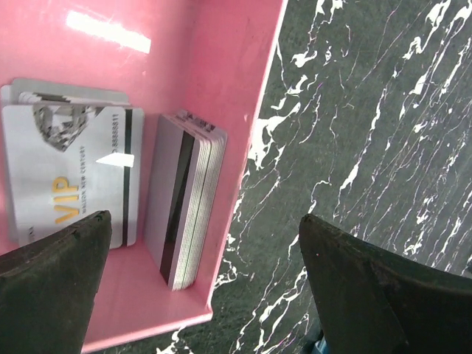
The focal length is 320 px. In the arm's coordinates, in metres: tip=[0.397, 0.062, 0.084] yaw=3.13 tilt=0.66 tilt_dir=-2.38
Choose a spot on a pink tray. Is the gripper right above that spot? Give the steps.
Pink tray: at (181, 51)
Where the gripper would land: (195, 210)
Error right in the image ≈ 0.018 m (as if seen from straight overhead; perspective puts the point's pixel left of the landing spot)
Error up in the image ≈ 0.069 m
Image right, in the arm's axes = (cos(yaw), sin(yaw)) = (cos(3.13), sin(3.13)) = (-1.000, 0.012)
Image up, in the arm's axes = (-sin(yaw), cos(yaw)) = (-0.012, -1.000)
Move = error right * image right + error up * image up = 0.018 * (-1.000, 0.012) + 0.069 * (-0.012, -1.000) = (-0.019, -0.069) m
Goal = tip + move = (0.397, 0.062) + (-0.019, -0.069) = (0.378, -0.007) m
Distance to move = sqrt((-0.019)^2 + (-0.069)^2) = 0.072 m
Lined up (within 0.02 m)? 0.072 >= 0.02, so no
